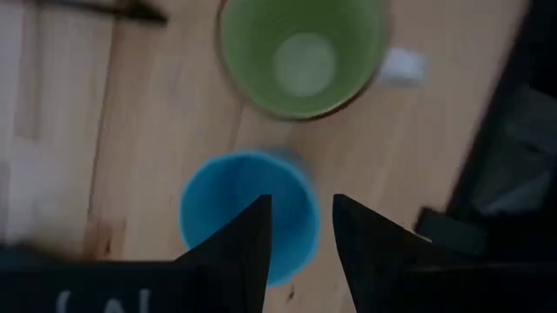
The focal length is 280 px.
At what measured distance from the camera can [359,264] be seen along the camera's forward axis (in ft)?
0.264

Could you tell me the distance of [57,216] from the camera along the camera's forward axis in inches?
11.41

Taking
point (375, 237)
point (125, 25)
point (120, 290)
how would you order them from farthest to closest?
point (125, 25), point (375, 237), point (120, 290)

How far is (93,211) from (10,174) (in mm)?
94

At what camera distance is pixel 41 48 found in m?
0.264

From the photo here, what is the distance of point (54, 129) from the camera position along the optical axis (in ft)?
0.903

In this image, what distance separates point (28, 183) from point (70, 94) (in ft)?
0.349

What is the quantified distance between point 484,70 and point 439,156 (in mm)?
82

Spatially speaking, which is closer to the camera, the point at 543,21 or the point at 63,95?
the point at 543,21

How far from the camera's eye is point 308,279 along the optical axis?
28.4cm

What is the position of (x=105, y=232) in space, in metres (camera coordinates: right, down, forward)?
(-0.181, 0.076, 0.289)

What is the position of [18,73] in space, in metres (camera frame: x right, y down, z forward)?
(-0.253, -0.083, 0.269)

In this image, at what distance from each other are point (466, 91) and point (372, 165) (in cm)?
10.3

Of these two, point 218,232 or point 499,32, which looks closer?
point 218,232

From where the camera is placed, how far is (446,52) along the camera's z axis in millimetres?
241

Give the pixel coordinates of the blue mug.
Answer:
(228, 193)

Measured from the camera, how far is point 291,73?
9.91 inches

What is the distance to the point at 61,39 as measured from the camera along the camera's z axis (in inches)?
10.28
